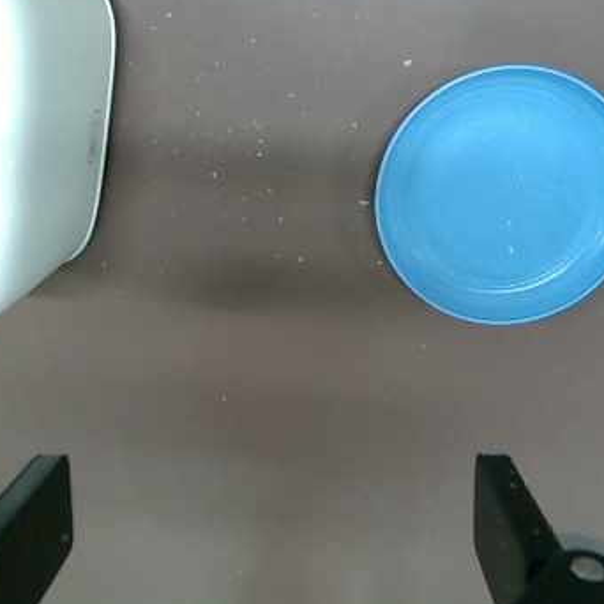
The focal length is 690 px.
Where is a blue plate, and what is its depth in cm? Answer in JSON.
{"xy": [511, 175], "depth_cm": 52.0}
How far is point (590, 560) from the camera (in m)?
0.10
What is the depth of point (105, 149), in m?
0.52
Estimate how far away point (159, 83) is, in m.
0.51
